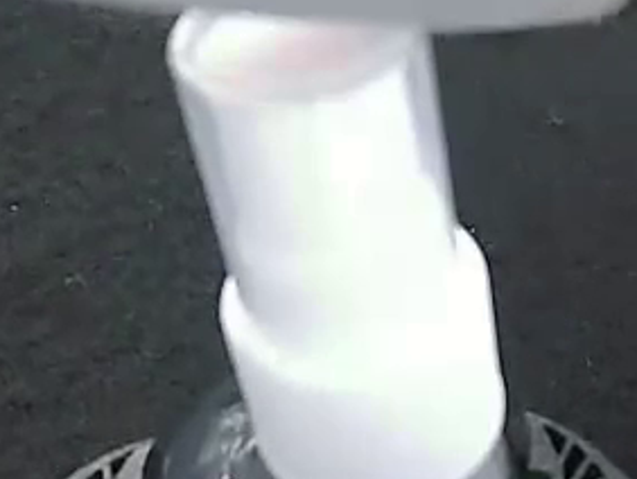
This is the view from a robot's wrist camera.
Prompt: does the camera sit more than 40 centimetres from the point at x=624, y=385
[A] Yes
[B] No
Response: B

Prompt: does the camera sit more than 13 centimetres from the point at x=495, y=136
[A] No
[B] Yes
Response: B

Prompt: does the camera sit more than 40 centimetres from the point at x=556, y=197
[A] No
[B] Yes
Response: A

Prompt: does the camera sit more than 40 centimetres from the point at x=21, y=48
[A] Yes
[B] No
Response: B

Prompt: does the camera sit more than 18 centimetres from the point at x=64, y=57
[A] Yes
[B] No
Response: A

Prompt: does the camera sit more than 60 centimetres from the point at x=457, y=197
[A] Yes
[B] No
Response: B

